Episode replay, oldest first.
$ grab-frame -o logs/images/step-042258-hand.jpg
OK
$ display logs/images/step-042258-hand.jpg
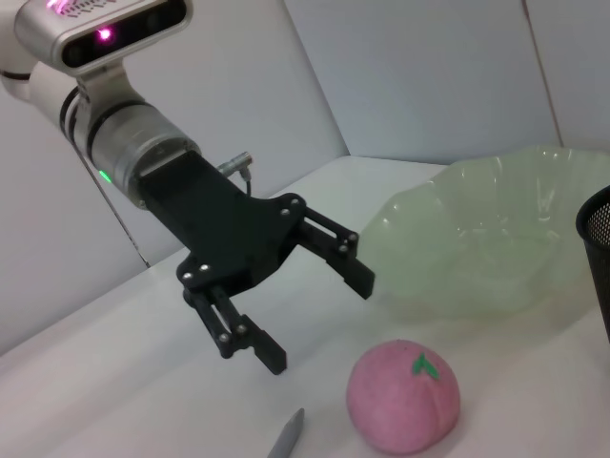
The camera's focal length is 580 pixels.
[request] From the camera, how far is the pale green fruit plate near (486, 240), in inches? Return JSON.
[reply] {"result_in": 20.4}
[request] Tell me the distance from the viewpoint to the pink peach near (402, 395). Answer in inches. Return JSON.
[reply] {"result_in": 13.0}
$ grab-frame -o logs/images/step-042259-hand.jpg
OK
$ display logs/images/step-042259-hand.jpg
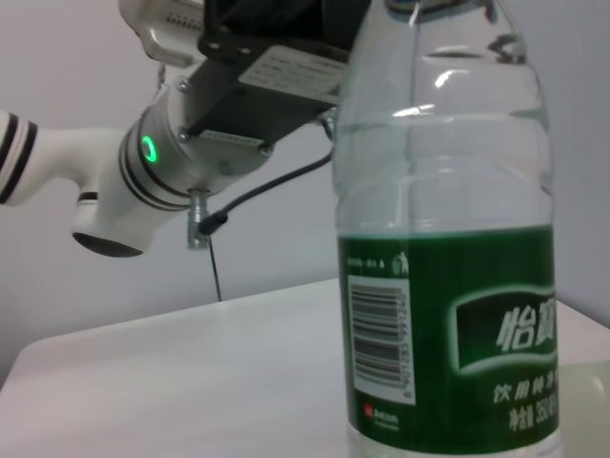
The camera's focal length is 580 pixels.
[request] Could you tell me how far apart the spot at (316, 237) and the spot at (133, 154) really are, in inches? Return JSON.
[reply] {"result_in": 19.4}
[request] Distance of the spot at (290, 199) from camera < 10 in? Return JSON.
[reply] {"result": false}
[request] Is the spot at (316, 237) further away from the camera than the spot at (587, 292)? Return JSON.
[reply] {"result": true}
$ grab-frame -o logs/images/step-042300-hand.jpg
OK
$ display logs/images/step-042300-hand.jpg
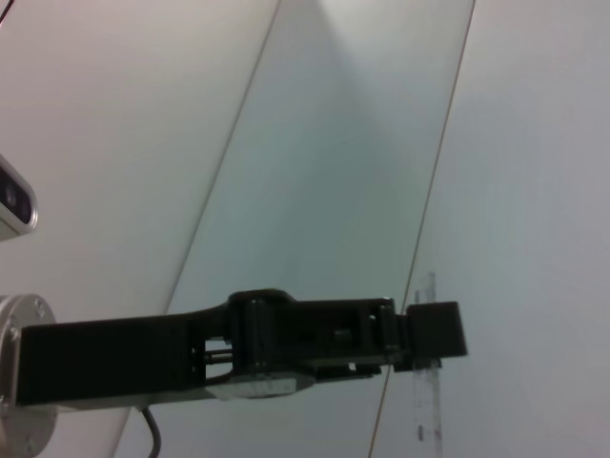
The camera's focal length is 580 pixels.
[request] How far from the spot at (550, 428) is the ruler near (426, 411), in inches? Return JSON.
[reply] {"result_in": 4.4}
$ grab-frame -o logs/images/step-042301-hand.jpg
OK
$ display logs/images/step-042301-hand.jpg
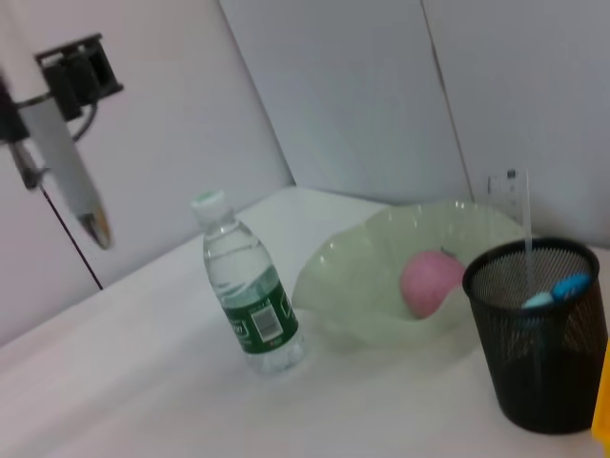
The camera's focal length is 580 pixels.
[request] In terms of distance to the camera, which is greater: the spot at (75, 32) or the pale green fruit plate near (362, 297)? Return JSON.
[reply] {"result": "spot at (75, 32)"}
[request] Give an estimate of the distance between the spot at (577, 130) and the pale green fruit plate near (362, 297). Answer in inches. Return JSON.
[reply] {"result_in": 10.0}
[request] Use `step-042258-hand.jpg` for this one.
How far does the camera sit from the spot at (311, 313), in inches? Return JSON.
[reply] {"result_in": 21.2}
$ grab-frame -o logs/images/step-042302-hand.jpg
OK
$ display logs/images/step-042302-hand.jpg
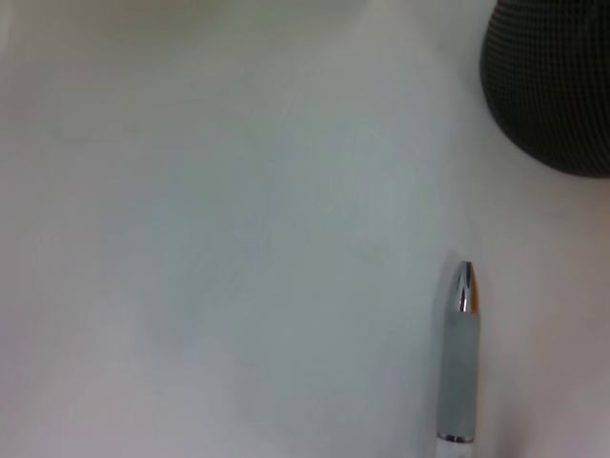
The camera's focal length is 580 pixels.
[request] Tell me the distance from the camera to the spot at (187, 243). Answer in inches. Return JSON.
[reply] {"result_in": 8.1}
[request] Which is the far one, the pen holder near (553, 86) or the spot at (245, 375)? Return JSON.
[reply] {"result": "spot at (245, 375)"}
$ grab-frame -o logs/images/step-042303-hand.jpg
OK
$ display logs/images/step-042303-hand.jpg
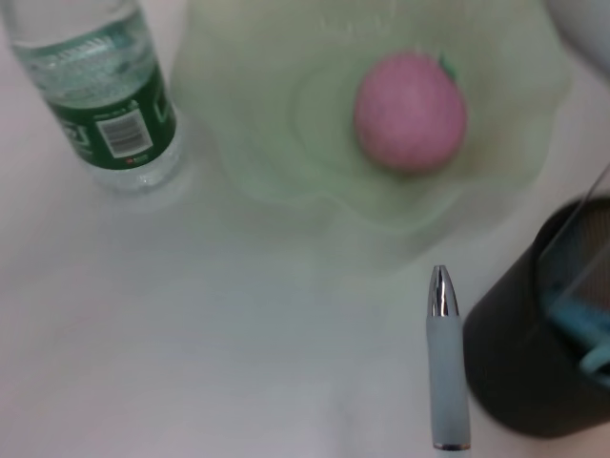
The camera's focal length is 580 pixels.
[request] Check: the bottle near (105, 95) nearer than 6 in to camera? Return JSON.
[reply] {"result": false}
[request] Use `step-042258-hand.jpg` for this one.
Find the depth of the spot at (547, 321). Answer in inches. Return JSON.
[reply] {"result_in": 15.8}
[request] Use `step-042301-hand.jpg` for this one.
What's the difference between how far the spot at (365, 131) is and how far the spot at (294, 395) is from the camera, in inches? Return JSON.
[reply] {"result_in": 10.0}
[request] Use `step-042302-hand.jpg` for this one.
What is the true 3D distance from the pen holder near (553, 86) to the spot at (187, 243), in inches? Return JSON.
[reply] {"result_in": 5.0}
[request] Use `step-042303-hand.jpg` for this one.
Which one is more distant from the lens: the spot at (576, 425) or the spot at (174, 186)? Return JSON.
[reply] {"result": "spot at (174, 186)"}
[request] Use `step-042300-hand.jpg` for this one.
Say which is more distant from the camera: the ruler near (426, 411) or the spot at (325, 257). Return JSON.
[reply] {"result": "spot at (325, 257)"}
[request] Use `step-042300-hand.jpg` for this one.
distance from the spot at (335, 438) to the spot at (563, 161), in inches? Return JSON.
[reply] {"result_in": 13.7}
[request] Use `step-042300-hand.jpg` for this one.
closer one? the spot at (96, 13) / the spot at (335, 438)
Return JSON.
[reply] {"result": "spot at (335, 438)"}
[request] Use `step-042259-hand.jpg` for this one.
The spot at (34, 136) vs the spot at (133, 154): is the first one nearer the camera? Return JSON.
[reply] {"result": false}
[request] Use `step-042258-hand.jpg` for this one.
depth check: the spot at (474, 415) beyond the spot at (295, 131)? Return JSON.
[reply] {"result": false}
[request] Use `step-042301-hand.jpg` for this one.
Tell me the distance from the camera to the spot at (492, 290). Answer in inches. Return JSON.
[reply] {"result_in": 16.0}
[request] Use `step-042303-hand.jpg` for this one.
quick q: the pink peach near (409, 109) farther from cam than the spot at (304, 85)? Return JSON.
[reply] {"result": false}
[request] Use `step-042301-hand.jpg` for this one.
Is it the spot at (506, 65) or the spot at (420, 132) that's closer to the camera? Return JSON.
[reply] {"result": "spot at (506, 65)"}
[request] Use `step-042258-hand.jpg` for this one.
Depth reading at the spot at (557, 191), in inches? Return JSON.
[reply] {"result_in": 19.6}
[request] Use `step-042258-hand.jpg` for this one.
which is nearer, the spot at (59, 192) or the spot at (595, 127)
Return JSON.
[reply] {"result": "spot at (595, 127)"}
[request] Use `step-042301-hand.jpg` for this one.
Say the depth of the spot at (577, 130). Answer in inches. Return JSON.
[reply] {"result_in": 20.1}
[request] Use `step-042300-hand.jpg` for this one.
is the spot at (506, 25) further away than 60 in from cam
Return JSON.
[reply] {"result": false}
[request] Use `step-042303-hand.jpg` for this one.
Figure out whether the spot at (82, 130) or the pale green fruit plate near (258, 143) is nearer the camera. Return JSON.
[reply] {"result": "spot at (82, 130)"}
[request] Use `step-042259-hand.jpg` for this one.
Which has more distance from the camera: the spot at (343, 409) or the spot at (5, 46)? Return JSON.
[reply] {"result": "spot at (5, 46)"}
